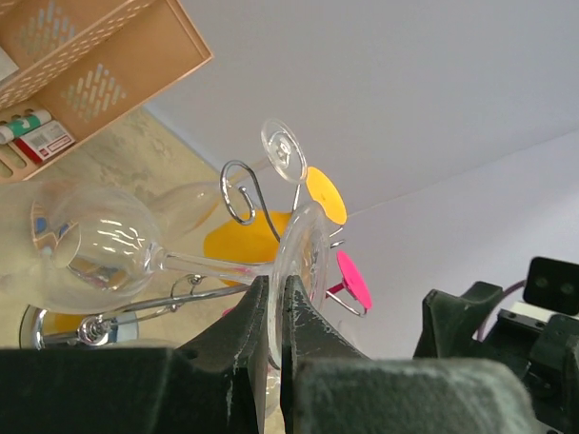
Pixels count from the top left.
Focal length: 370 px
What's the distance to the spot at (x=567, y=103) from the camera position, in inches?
32.7 in
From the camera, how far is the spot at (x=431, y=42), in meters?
0.696 m
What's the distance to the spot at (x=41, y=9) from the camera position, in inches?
17.7 in
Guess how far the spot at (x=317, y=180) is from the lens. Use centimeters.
42.7 cm
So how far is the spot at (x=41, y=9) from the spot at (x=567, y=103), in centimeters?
101.1 cm
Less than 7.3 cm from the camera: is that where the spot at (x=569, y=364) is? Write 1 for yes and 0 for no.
0
